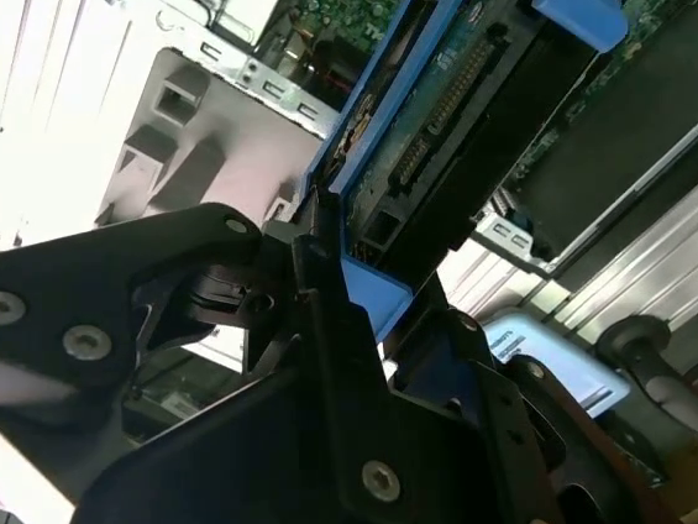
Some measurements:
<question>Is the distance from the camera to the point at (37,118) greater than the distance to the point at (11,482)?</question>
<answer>Yes</answer>
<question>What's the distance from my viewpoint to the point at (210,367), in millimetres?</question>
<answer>1821</answer>
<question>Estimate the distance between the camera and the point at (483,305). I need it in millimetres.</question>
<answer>568</answer>
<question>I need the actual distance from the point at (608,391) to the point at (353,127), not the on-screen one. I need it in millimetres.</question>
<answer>563</answer>
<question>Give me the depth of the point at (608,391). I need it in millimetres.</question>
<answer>599</answer>
